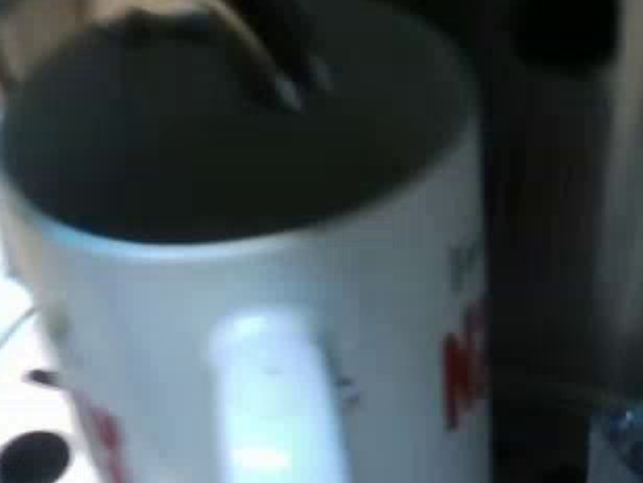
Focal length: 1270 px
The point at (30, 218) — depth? roughly 18.7 cm
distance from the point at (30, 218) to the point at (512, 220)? roughly 10.1 cm
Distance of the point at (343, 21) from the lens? roughly 21.0 cm
